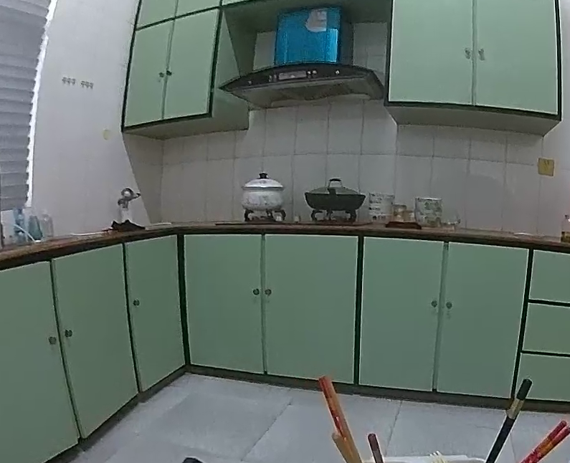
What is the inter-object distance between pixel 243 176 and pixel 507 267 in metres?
1.627

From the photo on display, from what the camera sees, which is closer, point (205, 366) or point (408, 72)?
point (408, 72)

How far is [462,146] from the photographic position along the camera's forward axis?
86.74 inches

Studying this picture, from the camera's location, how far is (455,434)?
1.511 metres

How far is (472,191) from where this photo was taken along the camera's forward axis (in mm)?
2191

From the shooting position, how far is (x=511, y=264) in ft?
5.419

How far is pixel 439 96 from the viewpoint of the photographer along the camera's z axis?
5.994 ft

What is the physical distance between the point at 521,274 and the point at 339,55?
4.722 feet

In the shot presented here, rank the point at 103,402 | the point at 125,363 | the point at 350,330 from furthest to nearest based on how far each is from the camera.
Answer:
the point at 350,330, the point at 125,363, the point at 103,402

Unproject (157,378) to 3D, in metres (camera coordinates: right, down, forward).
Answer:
(-0.647, 0.672, 2.008)

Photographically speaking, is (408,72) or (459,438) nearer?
(459,438)

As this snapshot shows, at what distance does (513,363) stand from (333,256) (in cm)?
93.8

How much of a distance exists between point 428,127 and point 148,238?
1532mm

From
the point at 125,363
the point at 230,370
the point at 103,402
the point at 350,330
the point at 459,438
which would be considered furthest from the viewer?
the point at 230,370

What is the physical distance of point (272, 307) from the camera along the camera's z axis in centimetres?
207.2

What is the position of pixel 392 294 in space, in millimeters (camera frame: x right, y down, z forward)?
(466, 270, 1855)

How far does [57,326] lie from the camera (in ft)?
4.680

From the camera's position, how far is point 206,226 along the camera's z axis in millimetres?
2193

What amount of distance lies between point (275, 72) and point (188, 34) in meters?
0.655

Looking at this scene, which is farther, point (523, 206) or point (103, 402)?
point (523, 206)

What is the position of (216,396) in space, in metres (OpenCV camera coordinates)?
(-0.349, 0.760, 1.974)

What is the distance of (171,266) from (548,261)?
69.54 inches

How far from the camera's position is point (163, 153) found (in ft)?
9.507
